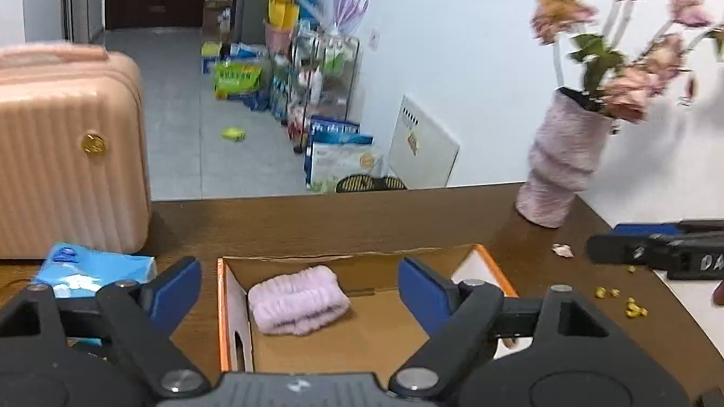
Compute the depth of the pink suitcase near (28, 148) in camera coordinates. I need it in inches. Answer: 13.8 in
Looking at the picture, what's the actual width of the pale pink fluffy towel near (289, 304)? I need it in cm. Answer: 9.7 cm
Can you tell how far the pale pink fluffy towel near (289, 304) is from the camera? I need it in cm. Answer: 40.4 cm
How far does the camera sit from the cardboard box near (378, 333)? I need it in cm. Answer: 43.0 cm
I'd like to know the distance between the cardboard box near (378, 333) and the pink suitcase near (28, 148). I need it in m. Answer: 0.438 m
